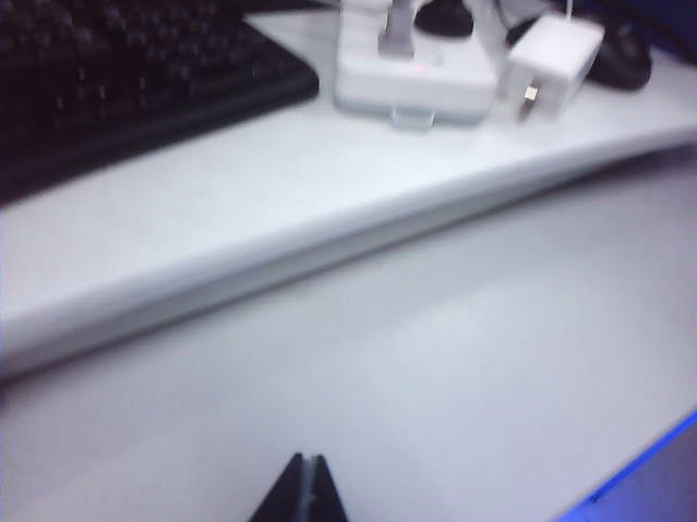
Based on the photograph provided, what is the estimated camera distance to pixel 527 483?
0.188 m

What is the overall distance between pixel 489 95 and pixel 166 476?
23.2cm

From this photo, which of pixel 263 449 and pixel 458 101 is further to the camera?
pixel 458 101

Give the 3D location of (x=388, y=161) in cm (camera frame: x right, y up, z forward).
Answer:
(2.0, 4.9, 24.6)

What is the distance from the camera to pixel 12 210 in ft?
0.618

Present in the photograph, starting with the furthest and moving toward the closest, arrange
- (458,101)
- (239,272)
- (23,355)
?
(458,101) > (239,272) > (23,355)

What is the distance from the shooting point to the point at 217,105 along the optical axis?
0.242 meters

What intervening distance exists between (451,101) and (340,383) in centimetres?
16.0

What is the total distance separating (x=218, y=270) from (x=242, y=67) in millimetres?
127

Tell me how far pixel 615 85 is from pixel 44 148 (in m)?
0.341

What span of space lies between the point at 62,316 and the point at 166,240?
43 millimetres

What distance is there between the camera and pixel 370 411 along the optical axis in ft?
0.656

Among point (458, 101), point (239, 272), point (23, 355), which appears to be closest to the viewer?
point (23, 355)

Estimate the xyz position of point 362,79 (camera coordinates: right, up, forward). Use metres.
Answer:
(0.007, 0.095, 0.260)

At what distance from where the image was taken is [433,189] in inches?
9.43

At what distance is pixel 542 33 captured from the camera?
298mm

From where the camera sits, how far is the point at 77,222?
18.9 cm

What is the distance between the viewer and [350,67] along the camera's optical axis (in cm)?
25.7

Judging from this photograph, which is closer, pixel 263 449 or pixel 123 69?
pixel 263 449

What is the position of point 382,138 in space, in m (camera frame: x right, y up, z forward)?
(0.018, 0.064, 0.260)

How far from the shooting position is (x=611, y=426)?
210mm

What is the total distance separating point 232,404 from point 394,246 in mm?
122
